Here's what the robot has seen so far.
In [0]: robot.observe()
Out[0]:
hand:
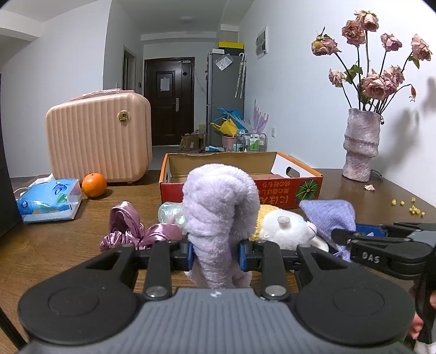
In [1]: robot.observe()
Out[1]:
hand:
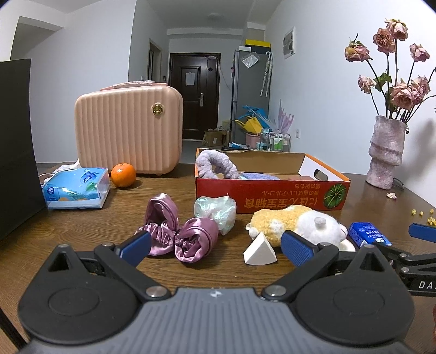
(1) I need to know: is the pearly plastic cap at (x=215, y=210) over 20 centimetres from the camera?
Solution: Yes.
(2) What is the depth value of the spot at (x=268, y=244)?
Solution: Approximately 24.1 centimetres.
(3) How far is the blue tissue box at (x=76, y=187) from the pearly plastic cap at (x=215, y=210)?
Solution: Approximately 27.2 centimetres.
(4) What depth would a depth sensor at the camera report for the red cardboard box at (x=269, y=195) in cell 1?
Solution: Approximately 35.6 centimetres.
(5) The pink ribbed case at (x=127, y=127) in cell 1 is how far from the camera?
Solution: Approximately 45.9 centimetres.
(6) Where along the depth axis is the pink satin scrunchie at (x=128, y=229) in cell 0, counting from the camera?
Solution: Approximately 24.7 centimetres.
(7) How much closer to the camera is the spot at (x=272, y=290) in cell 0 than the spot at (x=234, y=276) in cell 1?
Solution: 16.9 centimetres.
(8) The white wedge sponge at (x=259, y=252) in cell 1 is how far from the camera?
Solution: Approximately 24.0 centimetres.
